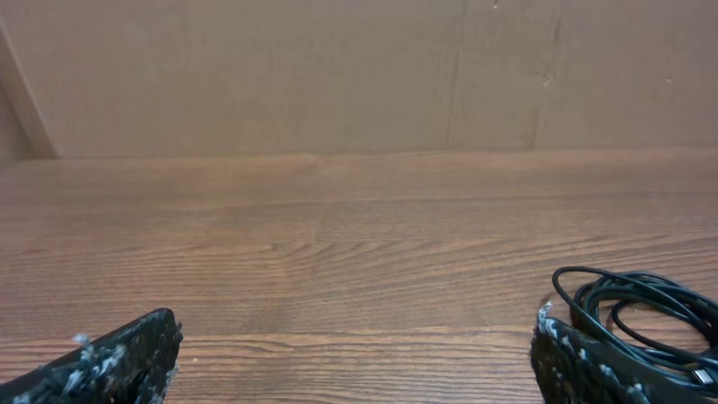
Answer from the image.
<question>90 cm — is point (224, 223) closer than that to the camera? Answer yes or no.</question>
<answer>yes</answer>
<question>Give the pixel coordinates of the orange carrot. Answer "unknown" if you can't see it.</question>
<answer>unknown</answer>
<question>If you stretched a string from point (471, 80) straight to point (272, 332), how long would it be in cm?</question>
<answer>around 47.3 cm</answer>
<question>Point to the plain brown wall. Answer "unknown" if you can't see it.</question>
<answer>(336, 67)</answer>
